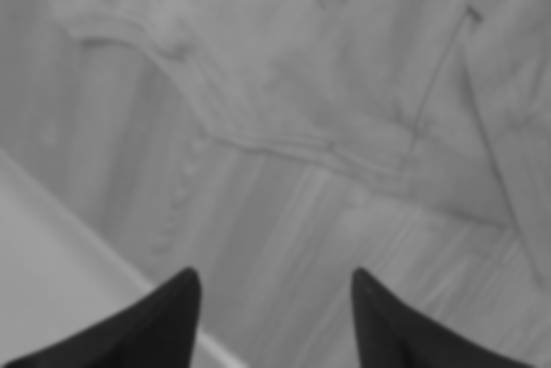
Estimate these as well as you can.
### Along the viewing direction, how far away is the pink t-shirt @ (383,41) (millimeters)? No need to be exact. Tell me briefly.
Approximately 280 millimeters.

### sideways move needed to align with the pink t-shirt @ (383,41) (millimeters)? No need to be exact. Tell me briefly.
Close to 62 millimeters right.

